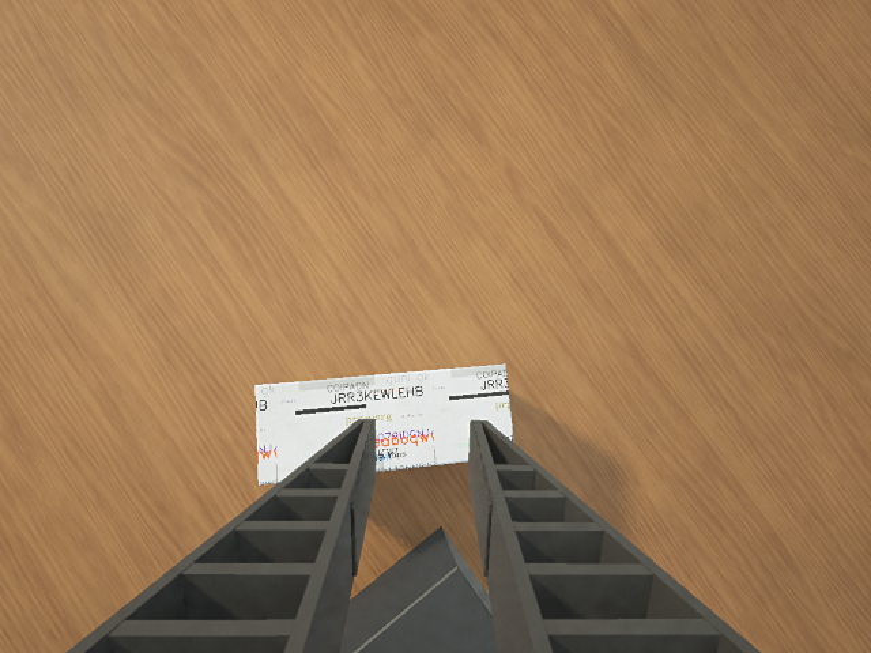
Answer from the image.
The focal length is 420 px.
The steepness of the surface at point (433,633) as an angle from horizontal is 0°.
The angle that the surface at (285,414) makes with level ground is 0°.
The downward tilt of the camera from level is 79°.
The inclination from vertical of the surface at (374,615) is 0°.
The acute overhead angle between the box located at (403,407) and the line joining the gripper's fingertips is 6°.
